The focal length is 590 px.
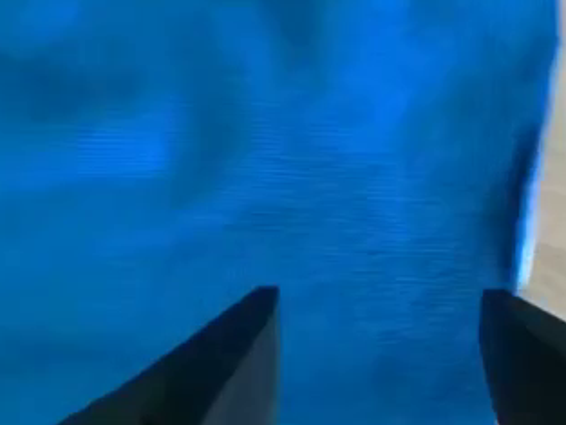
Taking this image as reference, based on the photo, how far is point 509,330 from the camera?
0.094 meters

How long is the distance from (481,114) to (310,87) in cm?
4.1

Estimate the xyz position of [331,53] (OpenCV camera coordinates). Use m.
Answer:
(0.012, -0.037, 0.136)

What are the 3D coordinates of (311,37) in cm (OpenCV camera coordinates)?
(0.7, -4.0, 13.6)

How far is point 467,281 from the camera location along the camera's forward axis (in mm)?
145

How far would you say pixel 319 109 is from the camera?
14.1cm

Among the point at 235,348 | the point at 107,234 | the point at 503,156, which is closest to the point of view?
the point at 235,348

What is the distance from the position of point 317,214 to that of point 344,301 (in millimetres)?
24

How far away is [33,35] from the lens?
15.3 cm

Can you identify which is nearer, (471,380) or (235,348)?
(235,348)

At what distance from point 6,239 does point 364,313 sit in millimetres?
102

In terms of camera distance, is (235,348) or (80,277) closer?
(235,348)

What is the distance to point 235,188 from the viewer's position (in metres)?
0.151

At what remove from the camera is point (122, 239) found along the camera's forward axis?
0.164m

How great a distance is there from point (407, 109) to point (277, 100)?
0.031 m

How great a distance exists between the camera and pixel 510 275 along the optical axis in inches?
5.58

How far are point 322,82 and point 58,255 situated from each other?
0.289ft

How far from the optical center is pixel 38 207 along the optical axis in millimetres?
167

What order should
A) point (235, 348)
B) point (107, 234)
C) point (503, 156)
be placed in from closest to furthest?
point (235, 348) < point (503, 156) < point (107, 234)

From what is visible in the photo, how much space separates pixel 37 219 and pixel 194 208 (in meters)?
0.046

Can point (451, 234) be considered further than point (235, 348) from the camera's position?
Yes

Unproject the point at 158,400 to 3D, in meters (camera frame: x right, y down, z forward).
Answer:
(-0.013, 0.021, 0.065)

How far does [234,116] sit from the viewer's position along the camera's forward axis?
0.478ft
